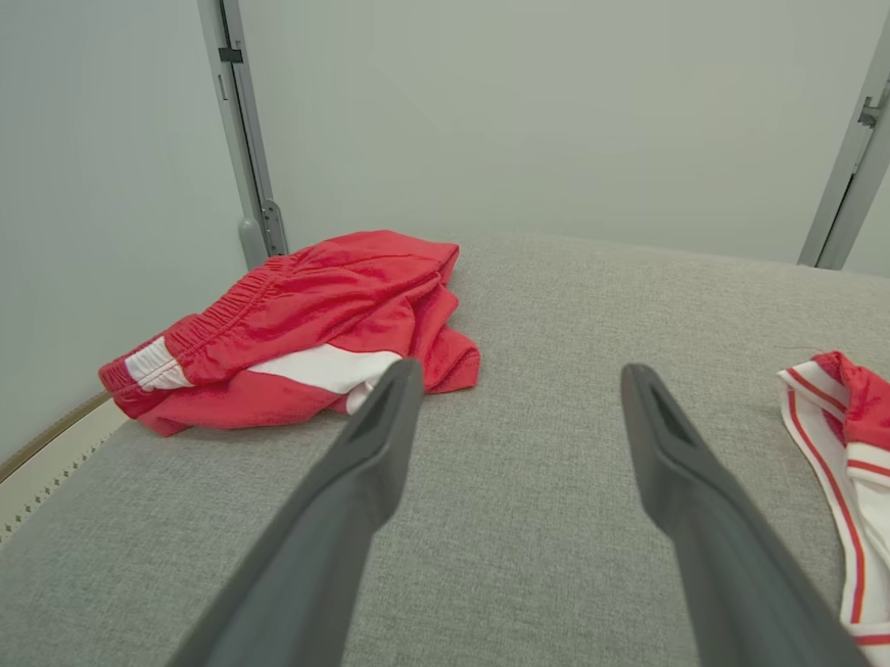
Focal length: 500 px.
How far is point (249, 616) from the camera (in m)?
0.056
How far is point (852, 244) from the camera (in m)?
0.811
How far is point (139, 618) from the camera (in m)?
0.199
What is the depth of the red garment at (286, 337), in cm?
29.3
